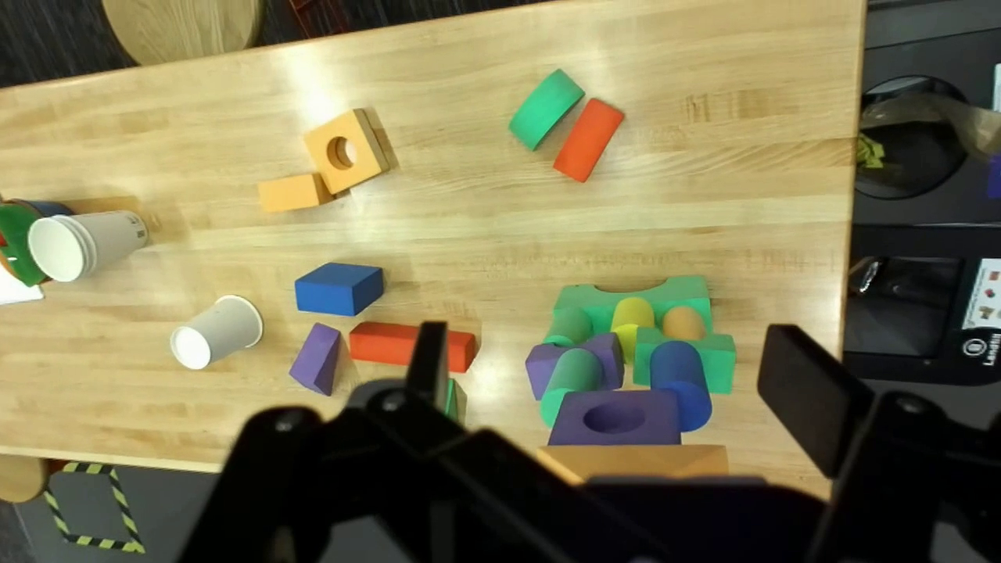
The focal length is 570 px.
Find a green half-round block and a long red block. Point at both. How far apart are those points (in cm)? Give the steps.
Green half-round block: pixel (557, 95), depth ≈ 56.1 cm
Long red block: pixel (384, 341), depth ≈ 69.6 cm
Offset across the image ≈ 32.3 cm
Depth offset = 69.6 - 56.1 = 13.5 cm
Distance = √(offset across the image² + depth offset²) = √(32.3² + 13.5²) = 35.0 cm
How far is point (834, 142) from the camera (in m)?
0.544
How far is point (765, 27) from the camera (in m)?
0.532
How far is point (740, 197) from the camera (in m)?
0.579
